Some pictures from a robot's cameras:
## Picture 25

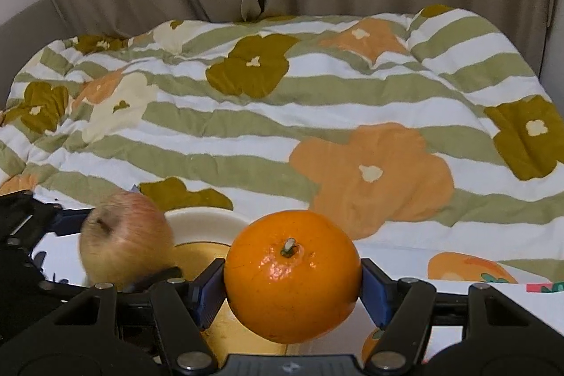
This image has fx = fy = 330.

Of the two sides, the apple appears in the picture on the left.
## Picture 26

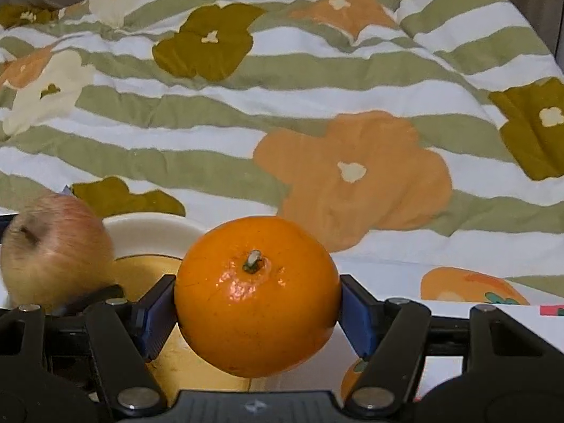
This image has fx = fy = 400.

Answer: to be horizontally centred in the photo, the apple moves right.
